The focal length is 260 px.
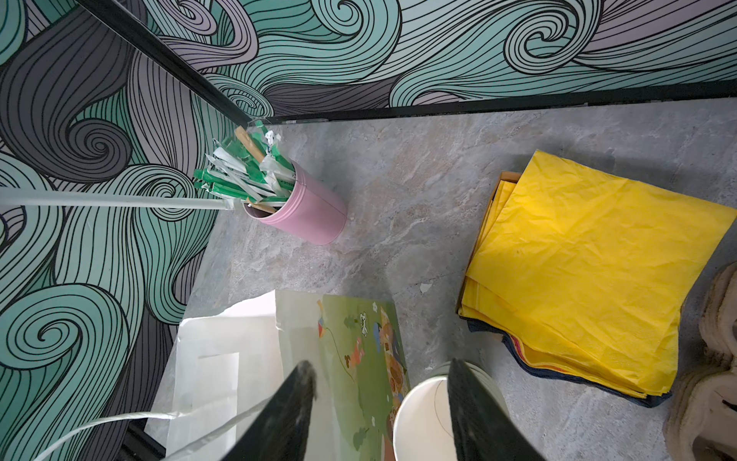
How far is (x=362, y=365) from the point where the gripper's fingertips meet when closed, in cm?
20.9

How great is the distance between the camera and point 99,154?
1.635 feet

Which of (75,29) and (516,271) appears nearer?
(516,271)

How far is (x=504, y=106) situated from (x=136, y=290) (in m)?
0.836

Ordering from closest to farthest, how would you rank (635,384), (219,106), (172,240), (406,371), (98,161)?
(635,384), (406,371), (98,161), (172,240), (219,106)

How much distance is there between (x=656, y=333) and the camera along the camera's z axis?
0.903 ft

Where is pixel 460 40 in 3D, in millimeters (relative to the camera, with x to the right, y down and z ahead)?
(134, -276, 409)

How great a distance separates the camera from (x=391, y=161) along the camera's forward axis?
1.687ft

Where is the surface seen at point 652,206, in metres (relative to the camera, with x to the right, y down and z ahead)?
(0.325, -0.024, 0.302)

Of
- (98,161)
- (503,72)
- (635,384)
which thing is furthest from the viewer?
(98,161)

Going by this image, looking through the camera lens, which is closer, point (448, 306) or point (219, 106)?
point (448, 306)

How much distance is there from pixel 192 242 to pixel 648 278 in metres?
0.862

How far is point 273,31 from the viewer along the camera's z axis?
1.565 ft

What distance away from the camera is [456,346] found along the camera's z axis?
38.7 cm

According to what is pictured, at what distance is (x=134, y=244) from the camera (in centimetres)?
55.8

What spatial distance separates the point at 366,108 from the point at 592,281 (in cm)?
50.8

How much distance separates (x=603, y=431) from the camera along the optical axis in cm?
30.7

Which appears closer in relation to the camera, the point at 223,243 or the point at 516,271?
the point at 516,271

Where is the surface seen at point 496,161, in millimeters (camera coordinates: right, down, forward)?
(207, -105, 443)

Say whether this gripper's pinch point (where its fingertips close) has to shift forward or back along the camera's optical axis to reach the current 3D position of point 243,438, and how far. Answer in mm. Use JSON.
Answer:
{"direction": "back", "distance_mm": 33}

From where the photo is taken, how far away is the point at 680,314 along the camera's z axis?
299 millimetres

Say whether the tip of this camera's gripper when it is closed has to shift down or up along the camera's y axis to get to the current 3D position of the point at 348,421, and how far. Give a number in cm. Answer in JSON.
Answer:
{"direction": "down", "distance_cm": 10.8}

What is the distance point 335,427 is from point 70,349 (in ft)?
1.979

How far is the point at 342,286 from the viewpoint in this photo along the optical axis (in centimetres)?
47.6

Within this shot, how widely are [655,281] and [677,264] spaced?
0.086 ft

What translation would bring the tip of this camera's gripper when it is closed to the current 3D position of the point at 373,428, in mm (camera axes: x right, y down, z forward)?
(-2, 137, 164)

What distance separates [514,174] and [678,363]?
10.76 inches
